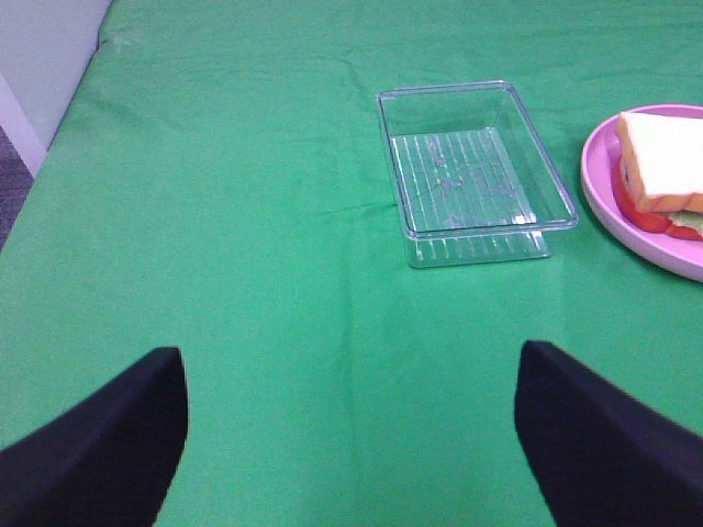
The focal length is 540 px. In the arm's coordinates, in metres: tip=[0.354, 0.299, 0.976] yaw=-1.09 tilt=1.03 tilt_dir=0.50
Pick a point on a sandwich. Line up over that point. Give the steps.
Sandwich: pixel (657, 176)
Spot straight below the gripper: below the picture
Offset right in the picture ≈ 0.246 m
Offset up in the picture ≈ 0.263 m
Picture right, in the arm's axes = (cos(yaw), sin(yaw)) = (cos(-1.09), sin(-1.09)) = (0.462, -0.887)
Picture up, in the arm's axes = (-sin(yaw), cos(yaw)) = (0.887, 0.462)
Move = offset right · picture right + offset up · picture up = 0.246 · (0.462, -0.887) + 0.263 · (0.887, 0.462) = (0.347, -0.097) m
Target = tip + move = (0.354, 0.299) + (0.347, -0.097) = (0.701, 0.202) m
Length of the move = √(0.347² + (-0.097)²) = 0.360 m
Lined up already (within 0.02 m)? 0.360 ≥ 0.02, so no
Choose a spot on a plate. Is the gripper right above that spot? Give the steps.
Plate: pixel (679, 257)
Spot straight below the gripper: below the picture
Offset right in the picture ≈ 0.250 m
Offset up in the picture ≈ 0.198 m
Picture right, in the arm's axes = (cos(yaw), sin(yaw)) = (cos(-1.09), sin(-1.09)) = (0.462, -0.887)
Picture up, in the arm's axes = (-sin(yaw), cos(yaw)) = (0.887, 0.462)
Move = offset right · picture right + offset up · picture up = 0.250 · (0.462, -0.887) + 0.198 · (0.887, 0.462) = (0.291, -0.130) m
Target = tip + move = (0.354, 0.299) + (0.291, -0.130) = (0.645, 0.169) m
Length of the move = √(0.291² + (-0.130)²) = 0.319 m
Lined up (within 0.02 m)? 0.319 ≥ 0.02, so no
